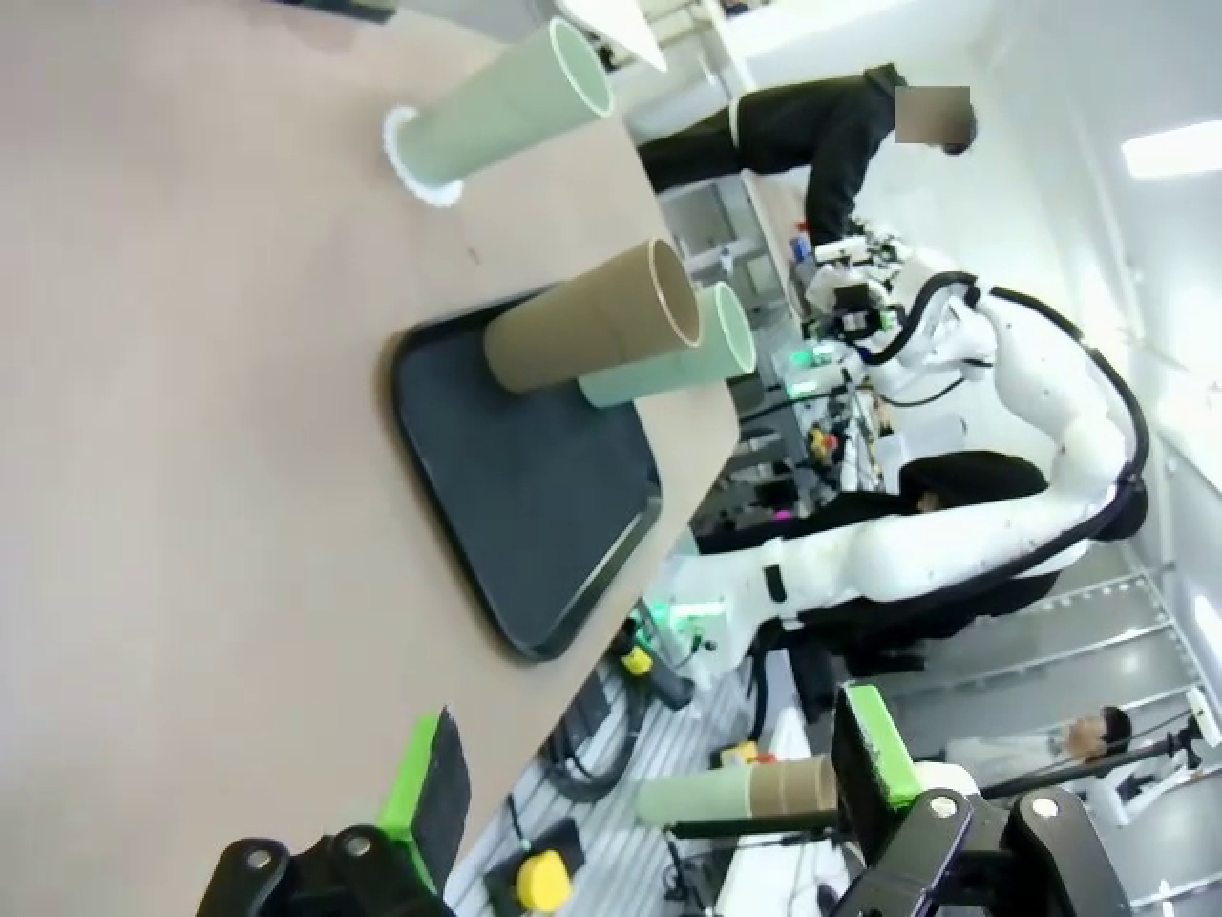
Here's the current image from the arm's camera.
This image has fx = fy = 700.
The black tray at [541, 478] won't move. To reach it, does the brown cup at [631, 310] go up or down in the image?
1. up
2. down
2
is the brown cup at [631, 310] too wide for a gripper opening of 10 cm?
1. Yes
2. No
2
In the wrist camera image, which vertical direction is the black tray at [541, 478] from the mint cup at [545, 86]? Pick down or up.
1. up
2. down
2
